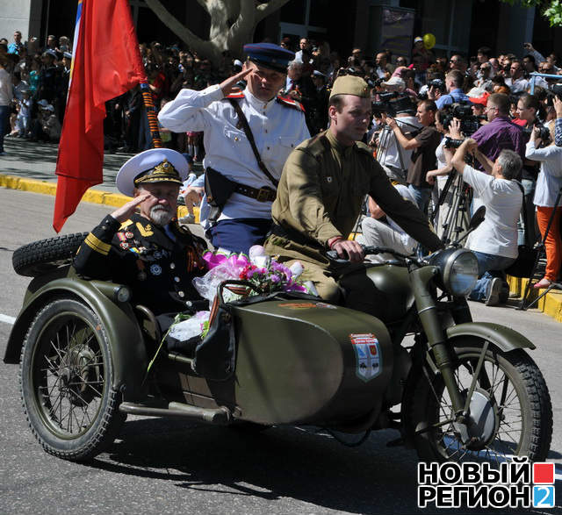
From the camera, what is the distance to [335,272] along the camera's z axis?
470 centimetres

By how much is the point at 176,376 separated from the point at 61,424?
72cm

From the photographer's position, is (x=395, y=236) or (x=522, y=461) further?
(x=395, y=236)

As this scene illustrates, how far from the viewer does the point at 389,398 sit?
14.4 feet

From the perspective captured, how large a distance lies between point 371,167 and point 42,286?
174 centimetres

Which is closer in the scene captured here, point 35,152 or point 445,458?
point 445,458

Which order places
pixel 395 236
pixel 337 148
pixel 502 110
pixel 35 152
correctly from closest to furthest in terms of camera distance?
pixel 337 148, pixel 395 236, pixel 502 110, pixel 35 152

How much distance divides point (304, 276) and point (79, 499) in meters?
1.40

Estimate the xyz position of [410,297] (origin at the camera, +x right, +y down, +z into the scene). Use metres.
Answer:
(0.58, 0.18, 4.50)

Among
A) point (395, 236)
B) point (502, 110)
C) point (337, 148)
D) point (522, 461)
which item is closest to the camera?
point (522, 461)

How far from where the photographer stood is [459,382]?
4262 mm

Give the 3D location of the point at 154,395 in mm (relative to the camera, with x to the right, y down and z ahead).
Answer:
(-582, 632, 4648)

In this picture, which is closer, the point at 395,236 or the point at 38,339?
the point at 38,339

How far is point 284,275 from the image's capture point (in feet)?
14.9

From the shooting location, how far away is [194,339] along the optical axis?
14.6 ft

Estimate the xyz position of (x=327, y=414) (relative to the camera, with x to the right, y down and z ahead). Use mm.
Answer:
(189, 631, 4066)

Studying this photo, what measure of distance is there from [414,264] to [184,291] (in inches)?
44.2

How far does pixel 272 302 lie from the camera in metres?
4.27

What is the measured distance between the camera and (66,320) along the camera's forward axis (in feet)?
15.6

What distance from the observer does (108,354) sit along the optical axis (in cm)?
445

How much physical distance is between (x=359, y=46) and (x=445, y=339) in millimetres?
27818

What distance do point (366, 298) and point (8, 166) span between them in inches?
585

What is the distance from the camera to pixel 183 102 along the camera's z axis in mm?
5609
